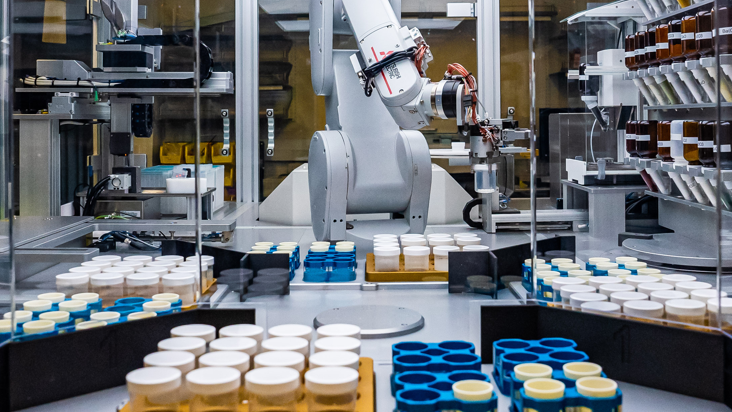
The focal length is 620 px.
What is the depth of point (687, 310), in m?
1.339
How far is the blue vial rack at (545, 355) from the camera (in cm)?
123.9
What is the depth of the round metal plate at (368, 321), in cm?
172.2
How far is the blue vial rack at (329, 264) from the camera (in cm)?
219.1
